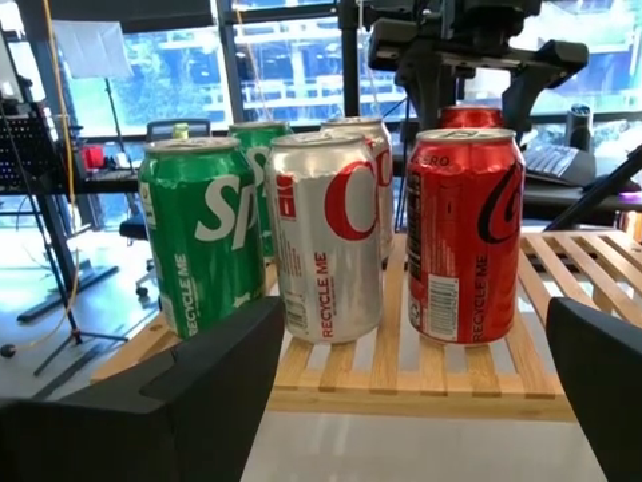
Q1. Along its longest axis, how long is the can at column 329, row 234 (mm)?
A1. Roughly 122 mm

